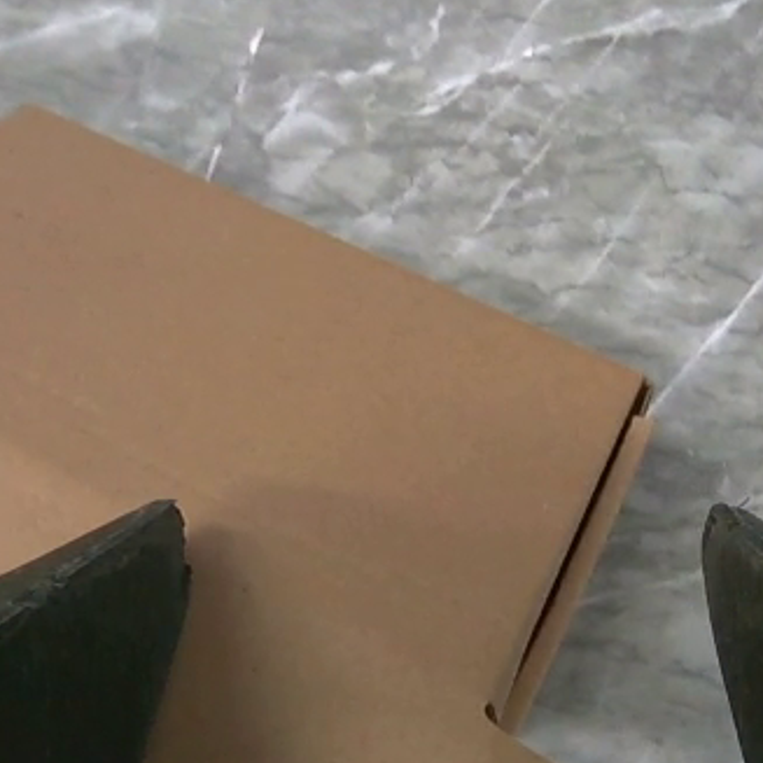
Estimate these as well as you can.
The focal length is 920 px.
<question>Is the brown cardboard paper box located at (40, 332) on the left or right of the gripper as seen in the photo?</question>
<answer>I'm going with left.</answer>
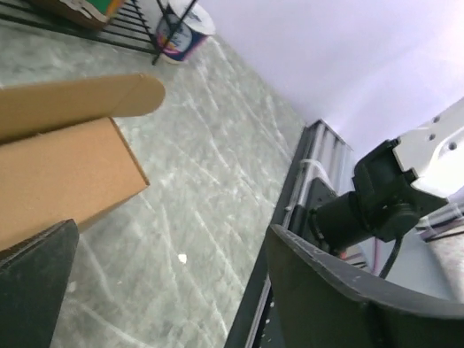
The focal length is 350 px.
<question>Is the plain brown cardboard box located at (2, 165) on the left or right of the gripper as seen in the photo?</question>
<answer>I'm going with left.</answer>
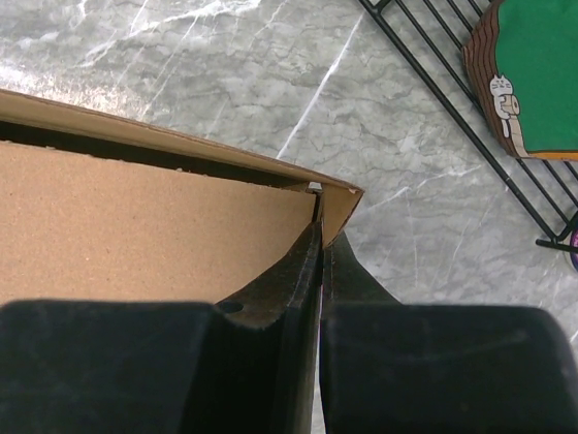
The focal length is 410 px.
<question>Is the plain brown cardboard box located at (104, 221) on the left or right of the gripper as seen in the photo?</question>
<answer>I'm going with left.</answer>
